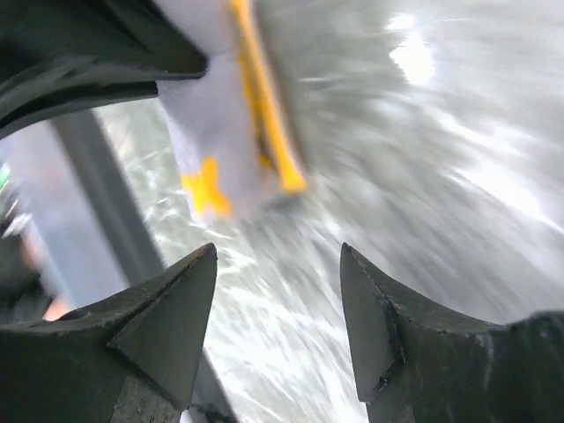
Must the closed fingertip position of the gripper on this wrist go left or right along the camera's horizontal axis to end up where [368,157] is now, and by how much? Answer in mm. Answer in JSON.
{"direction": "right", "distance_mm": 45}

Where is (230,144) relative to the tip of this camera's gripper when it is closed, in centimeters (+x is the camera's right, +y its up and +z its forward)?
(-2.4, 5.1, 2.5)

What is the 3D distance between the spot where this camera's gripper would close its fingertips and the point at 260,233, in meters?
0.099

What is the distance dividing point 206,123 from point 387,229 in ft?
0.351

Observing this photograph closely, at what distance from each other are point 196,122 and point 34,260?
993 mm

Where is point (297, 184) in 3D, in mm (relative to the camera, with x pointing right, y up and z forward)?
(5, 15, 206)

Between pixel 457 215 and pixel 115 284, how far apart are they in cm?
46.3

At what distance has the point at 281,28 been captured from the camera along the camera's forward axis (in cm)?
18.1

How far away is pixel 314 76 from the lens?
17.8cm

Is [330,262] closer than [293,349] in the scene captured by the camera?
Yes

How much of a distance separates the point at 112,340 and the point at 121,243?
388 millimetres

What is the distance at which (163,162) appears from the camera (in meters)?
0.299

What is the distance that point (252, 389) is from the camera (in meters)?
0.331

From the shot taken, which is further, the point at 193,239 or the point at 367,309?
the point at 193,239

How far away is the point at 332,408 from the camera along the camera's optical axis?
0.851 feet

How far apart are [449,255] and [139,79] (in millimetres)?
167

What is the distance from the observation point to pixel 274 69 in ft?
0.629

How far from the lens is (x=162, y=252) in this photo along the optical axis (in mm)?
358

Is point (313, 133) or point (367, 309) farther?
point (313, 133)

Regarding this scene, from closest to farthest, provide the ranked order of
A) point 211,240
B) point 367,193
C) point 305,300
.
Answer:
point 367,193 < point 305,300 < point 211,240

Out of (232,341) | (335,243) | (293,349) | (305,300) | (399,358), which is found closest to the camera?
(399,358)

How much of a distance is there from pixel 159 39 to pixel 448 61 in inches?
4.92

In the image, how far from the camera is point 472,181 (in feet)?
0.478

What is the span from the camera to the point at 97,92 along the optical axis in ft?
0.516

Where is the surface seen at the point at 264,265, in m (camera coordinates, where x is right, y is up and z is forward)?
(-0.018, -0.041, 0.255)

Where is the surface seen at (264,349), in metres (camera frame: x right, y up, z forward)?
(-0.020, -0.119, 0.293)

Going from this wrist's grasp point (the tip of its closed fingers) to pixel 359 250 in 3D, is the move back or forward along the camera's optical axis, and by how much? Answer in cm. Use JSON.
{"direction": "forward", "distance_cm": 4.6}
